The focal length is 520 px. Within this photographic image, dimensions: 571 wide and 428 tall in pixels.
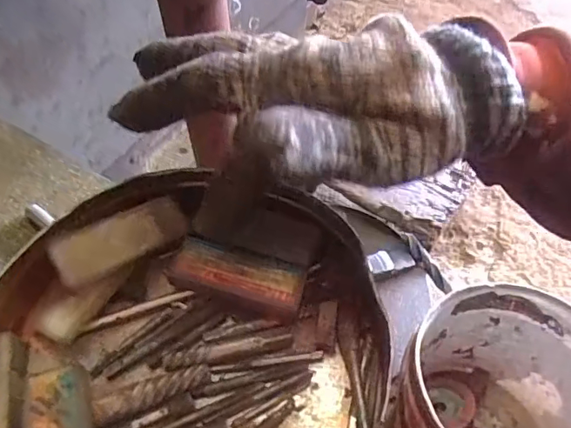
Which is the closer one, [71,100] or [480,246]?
[71,100]

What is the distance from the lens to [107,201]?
0.296 meters

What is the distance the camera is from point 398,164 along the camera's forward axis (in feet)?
0.759

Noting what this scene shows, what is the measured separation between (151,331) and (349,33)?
832 mm

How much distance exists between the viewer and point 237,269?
0.957ft

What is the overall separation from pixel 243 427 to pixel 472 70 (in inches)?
8.09

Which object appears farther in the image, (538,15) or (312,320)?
(538,15)

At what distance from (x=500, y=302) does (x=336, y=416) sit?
340mm

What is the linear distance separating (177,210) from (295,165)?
12.3 cm

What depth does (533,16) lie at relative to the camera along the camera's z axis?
1038 mm

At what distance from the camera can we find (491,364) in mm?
620

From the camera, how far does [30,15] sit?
1.475ft

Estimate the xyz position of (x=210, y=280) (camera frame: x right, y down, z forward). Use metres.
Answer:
(-0.042, 0.037, 0.288)

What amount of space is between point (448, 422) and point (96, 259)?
468 mm

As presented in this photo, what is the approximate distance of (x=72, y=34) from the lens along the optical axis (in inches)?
19.41

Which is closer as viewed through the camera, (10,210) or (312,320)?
(312,320)

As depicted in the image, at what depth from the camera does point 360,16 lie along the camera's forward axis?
38.77 inches

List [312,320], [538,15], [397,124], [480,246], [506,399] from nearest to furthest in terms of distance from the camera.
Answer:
[397,124] < [312,320] < [506,399] < [480,246] < [538,15]

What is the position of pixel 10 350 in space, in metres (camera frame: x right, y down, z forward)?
(-0.138, 0.068, 0.261)

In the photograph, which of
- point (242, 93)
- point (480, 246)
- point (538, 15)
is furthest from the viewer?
point (538, 15)

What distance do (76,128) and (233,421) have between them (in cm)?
40.1

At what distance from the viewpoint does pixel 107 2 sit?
505mm

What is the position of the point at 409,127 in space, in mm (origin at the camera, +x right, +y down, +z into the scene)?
(54, -38, 227)
